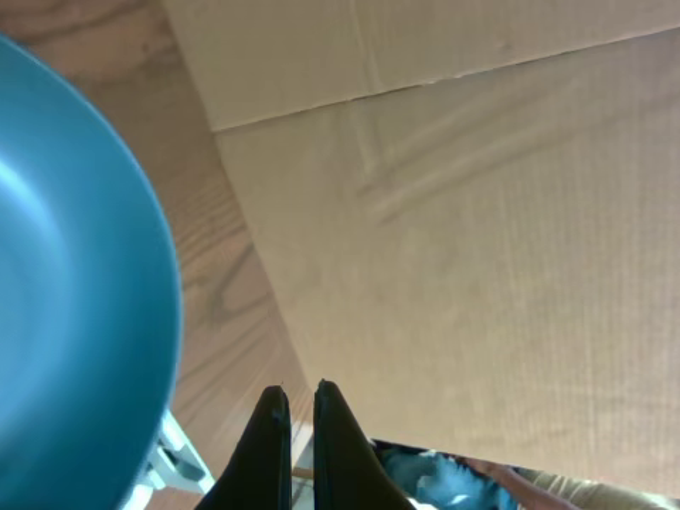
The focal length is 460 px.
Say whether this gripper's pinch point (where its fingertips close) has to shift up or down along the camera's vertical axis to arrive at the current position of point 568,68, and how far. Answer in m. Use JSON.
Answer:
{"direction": "up", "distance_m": 0.149}

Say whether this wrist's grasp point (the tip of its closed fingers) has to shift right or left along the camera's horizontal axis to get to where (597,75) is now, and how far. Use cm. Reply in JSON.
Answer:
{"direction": "right", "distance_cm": 16.1}

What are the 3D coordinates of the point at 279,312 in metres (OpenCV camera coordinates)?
(-0.069, 0.065, 0.520)

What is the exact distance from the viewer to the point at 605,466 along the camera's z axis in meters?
0.443

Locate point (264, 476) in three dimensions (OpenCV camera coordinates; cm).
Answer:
(-1.0, 3.0, 6.1)

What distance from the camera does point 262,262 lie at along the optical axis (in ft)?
1.605

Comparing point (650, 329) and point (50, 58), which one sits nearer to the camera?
point (50, 58)

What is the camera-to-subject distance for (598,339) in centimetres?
37.6

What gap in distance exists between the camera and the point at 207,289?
0.422m

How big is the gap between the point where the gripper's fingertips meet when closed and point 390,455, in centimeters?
190.1

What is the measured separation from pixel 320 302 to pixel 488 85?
0.266 meters

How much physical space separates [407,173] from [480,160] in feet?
0.186

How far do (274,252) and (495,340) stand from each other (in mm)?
228

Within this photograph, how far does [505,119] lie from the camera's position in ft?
1.048

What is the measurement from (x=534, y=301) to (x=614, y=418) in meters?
0.133

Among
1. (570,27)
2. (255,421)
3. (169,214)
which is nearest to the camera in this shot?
(255,421)

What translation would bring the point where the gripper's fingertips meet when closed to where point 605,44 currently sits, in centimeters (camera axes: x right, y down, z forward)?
(16.1, -15.7, 18.1)

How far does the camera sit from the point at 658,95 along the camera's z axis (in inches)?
10.97

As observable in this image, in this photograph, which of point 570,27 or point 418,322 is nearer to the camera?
point 570,27

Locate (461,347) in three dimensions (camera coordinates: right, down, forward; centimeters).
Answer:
(11.2, 8.7, 43.9)

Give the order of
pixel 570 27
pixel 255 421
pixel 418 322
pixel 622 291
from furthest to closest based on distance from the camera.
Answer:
pixel 418 322 > pixel 622 291 > pixel 570 27 > pixel 255 421

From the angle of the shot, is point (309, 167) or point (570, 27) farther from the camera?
point (309, 167)

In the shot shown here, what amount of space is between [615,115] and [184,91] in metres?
0.331

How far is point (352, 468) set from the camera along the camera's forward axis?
6.4 cm

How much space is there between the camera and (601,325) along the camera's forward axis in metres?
0.369

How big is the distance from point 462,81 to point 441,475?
1.609 m

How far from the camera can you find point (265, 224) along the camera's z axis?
0.459 meters
